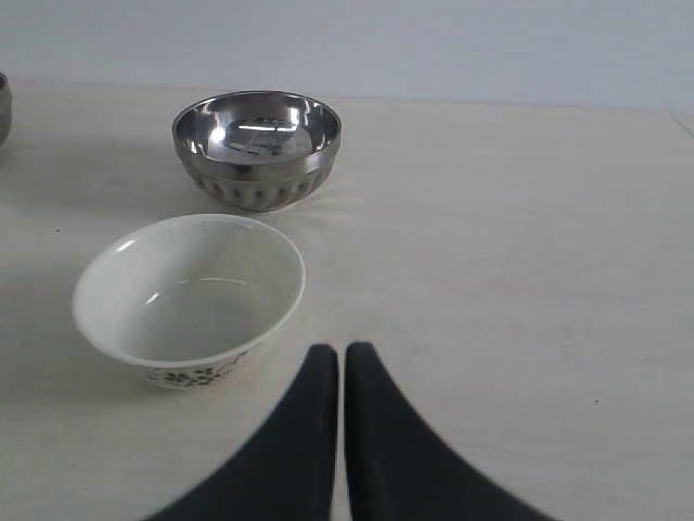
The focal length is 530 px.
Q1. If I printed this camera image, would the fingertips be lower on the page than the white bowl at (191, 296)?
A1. Yes.

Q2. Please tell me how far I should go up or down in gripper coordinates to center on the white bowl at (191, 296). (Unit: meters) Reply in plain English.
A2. Move 0.093 m down.

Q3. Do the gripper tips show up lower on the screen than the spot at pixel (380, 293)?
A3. Yes.

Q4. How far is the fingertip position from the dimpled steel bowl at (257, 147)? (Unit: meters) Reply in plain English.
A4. 0.384 m away.

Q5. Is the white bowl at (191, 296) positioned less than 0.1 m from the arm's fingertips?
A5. No

